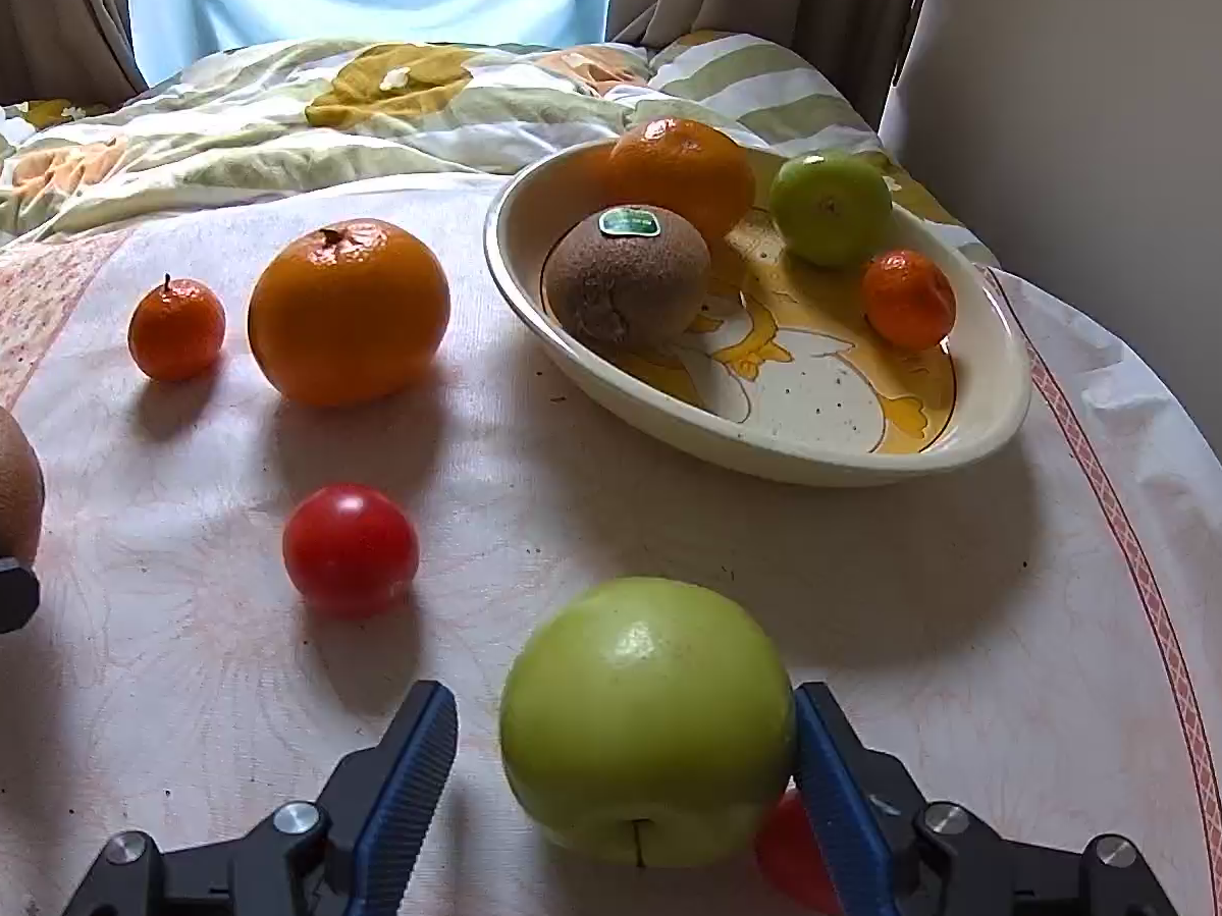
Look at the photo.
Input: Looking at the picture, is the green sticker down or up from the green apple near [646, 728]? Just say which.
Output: Up
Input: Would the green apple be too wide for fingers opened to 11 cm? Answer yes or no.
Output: No
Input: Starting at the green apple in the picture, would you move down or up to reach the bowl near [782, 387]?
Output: Up
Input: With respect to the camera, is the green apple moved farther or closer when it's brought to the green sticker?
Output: Farther
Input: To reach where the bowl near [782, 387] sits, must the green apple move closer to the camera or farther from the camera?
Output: Farther
